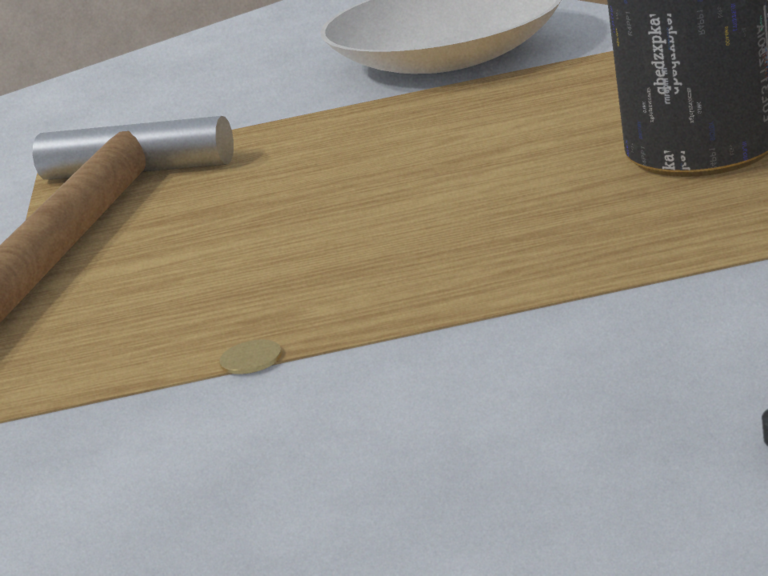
(1) How far away from the viewer does the bowl at column 434, row 30 sit? Answer in mm. Format: JSON
Solution: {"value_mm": 1004}
(2) Distance of the coin at column 250, row 357 from the lens? Answer in mm. Format: JSON
Solution: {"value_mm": 626}
(3) Range to the spot at column 434, row 66? Answer in mm. Format: JSON
Solution: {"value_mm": 907}
(4) For this image, determine the depth of the hammer at column 98, row 186. Answer in mm. Format: JSON
Solution: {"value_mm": 795}
(5) How far into the scene is the spot at column 734, row 72, counting from the camera? Answer in mm. Format: JSON
Solution: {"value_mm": 696}
(6) Camera distance of the spot at column 716, row 34? Answer in mm. Format: JSON
Solution: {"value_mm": 687}
(7) Is the spot at column 78, row 239 further away from the camera than the spot at column 415, row 570? Format: JSON
Solution: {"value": true}
